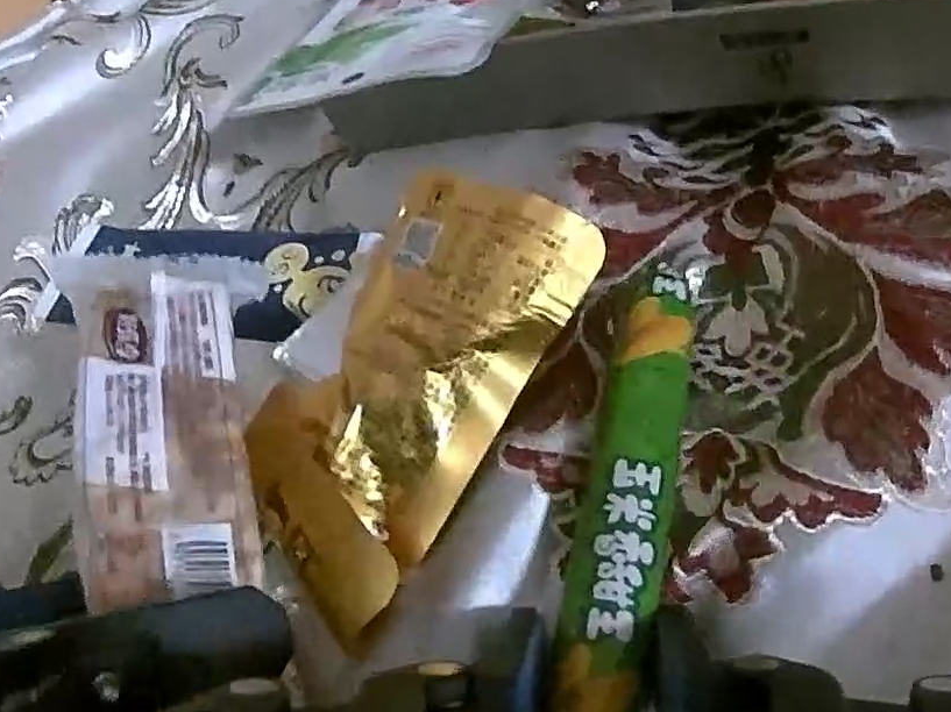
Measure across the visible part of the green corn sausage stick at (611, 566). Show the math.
True span ≈ 1.6 cm
Endpoints: (569, 560), (665, 575)
Span in the image = √((665 - 569)² + (575 - 560)²) = 97 px
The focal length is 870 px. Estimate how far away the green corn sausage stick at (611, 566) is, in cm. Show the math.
Distance from the camera = focal length × true span / span in the image = 870 × 1.6 / 97 = 14.4 cm
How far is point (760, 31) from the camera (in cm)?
20.3
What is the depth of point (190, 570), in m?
0.156
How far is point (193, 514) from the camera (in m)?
0.163
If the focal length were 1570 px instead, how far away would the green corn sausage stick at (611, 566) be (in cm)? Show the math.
Distance from the camera = focal length × true span / span in the image = 1570 × 1.6 / 97 = 25.9 cm
